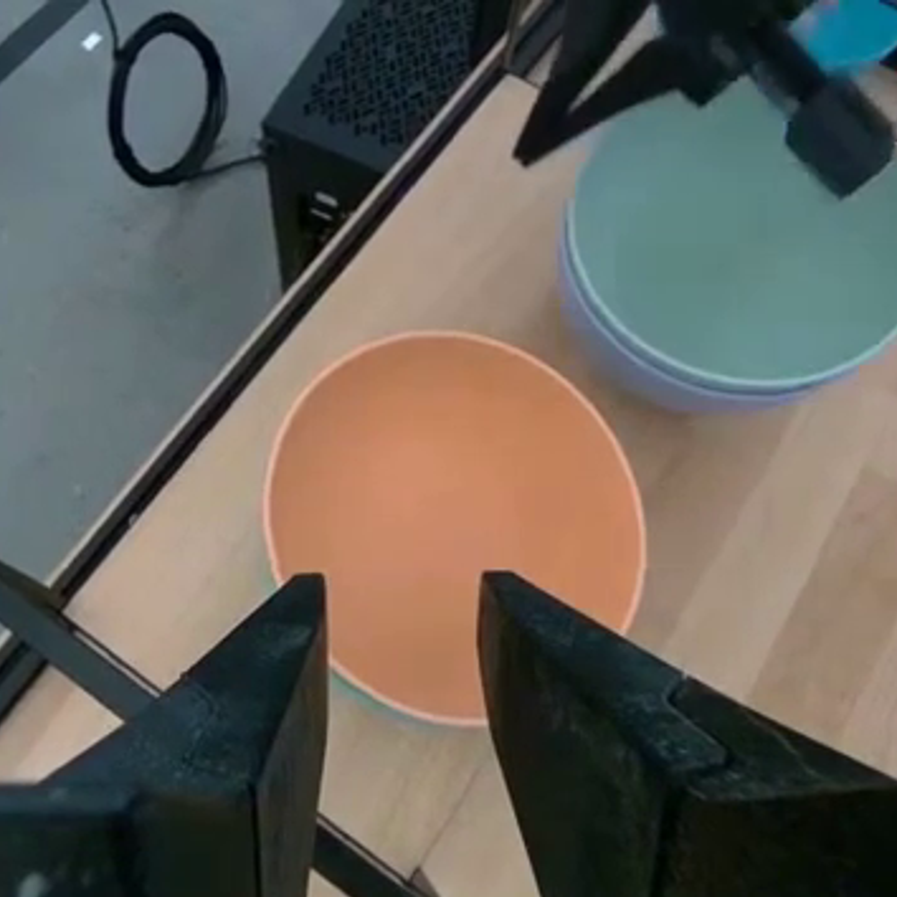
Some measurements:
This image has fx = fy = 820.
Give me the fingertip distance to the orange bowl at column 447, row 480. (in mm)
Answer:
The fingertips are 252 millimetres from the orange bowl at column 447, row 480.
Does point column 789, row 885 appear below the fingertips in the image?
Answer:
Yes.
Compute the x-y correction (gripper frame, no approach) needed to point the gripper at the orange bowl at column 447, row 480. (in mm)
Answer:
The alignment correction needed for the orange bowl at column 447, row 480 in the gripper's frame is 36 millimetres to the right and 73 millimetres down.
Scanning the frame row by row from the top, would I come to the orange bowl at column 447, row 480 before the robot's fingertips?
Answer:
Yes.
